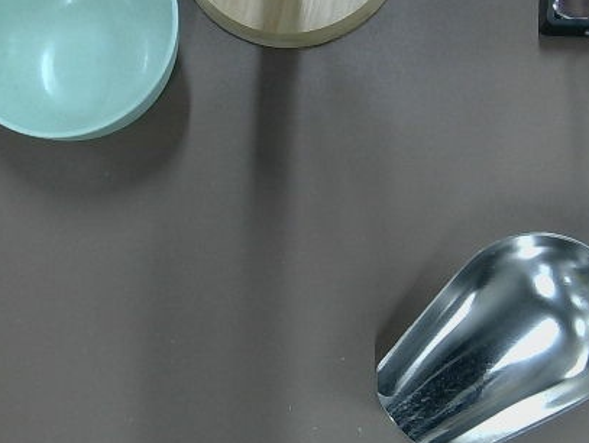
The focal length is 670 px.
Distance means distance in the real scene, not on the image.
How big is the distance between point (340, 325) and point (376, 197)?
0.082 metres

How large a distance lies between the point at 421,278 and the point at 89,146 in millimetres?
228

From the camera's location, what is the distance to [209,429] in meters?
0.403

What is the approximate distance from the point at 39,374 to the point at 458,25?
1.129ft

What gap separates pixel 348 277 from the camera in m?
0.413

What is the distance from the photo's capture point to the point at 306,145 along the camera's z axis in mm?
427

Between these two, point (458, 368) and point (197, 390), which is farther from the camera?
point (197, 390)

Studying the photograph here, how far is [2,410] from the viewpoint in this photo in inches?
16.23

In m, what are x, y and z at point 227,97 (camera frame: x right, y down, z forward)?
(-0.043, -0.080, 0.434)

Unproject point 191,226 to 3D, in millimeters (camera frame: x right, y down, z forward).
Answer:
(-65, 3, 423)

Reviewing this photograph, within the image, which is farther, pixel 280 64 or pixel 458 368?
pixel 280 64

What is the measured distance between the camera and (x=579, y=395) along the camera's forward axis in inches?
14.29

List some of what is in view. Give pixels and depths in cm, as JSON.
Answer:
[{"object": "metal scoop", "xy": [504, 348], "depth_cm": 38.1}]

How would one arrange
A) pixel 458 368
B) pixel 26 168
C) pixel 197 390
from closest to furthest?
pixel 458 368 < pixel 197 390 < pixel 26 168

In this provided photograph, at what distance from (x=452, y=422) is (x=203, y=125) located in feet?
0.778

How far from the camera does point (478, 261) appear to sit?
1.233 feet

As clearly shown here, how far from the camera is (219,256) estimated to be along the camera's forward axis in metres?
0.419

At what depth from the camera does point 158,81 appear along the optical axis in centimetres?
38.6
